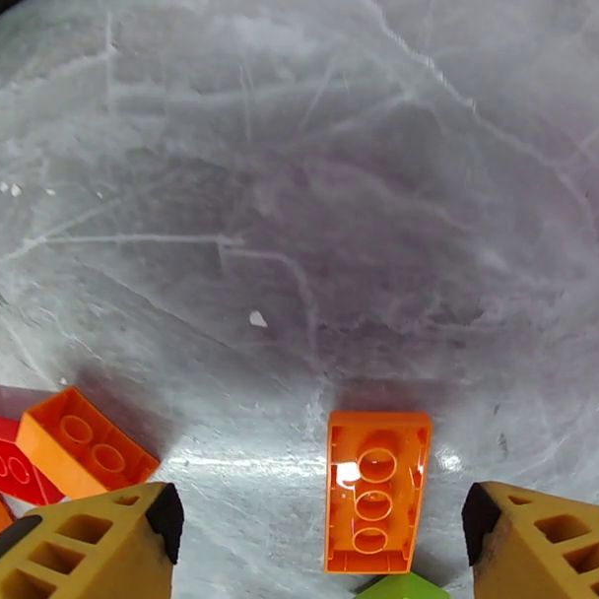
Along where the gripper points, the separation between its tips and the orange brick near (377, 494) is 2.6 cm.
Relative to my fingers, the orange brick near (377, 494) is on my right.
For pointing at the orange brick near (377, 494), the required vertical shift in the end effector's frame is down.
